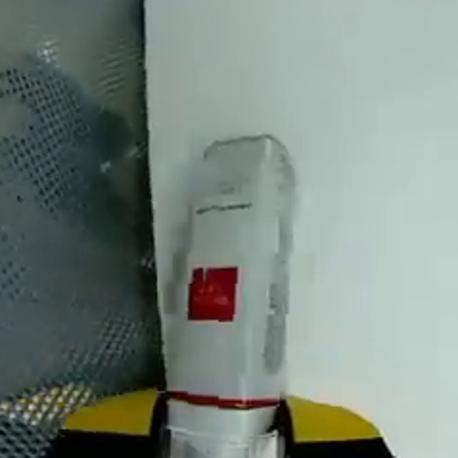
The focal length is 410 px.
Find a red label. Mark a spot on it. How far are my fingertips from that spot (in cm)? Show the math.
Where the fingertips would meet: at (247, 377), depth ≈ 12.8 cm
Red label: at (215, 286), depth ≈ 10.8 cm
Forward = object depth − fingertip depth = 10.8 − 12.8 = -2.0 cm
Right of the fingertips ≈ -1.1 cm
Down from the fingertips ≈ -3.5 cm
Total distance = √(forward² + right² + down²) = √((-2.0)² + (-1.1)² + (-3.5)²) = 4.2 cm
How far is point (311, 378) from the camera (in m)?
0.121
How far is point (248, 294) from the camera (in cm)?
10.5
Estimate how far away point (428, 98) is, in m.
0.153
